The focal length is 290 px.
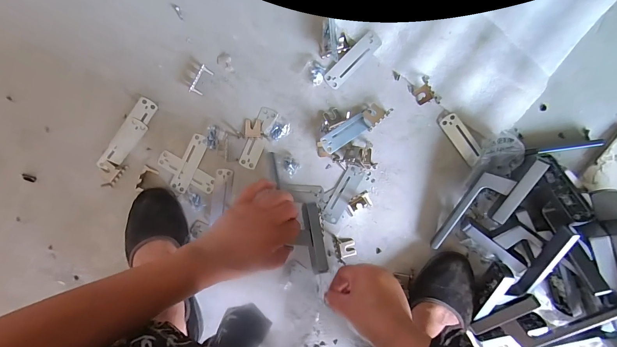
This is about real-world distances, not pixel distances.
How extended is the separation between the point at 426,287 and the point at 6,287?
2.152ft

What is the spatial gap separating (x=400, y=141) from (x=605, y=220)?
282mm

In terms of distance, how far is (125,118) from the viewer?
1.441 feet

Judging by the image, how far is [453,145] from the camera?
43.9 centimetres

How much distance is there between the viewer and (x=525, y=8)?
1.357 ft

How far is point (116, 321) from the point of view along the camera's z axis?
259 mm

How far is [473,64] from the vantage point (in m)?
0.414

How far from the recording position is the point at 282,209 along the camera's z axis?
358 millimetres

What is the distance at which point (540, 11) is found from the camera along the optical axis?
0.412m

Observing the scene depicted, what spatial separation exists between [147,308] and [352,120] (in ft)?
1.112

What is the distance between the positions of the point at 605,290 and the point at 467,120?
27.2cm

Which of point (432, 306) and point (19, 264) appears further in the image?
point (19, 264)

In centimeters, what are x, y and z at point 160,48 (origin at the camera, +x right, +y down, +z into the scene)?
(-22.3, -18.7, 43.6)

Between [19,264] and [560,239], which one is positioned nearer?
[560,239]

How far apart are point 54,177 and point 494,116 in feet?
2.236

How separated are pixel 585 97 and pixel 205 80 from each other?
0.565 meters

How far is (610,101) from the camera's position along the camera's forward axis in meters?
0.429

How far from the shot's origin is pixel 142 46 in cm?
43.7

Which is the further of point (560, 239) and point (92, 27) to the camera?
point (92, 27)

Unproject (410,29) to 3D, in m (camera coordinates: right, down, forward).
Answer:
(0.146, -0.206, 0.413)

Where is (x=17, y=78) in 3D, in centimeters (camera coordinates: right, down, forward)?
(-44.2, -14.5, 44.1)
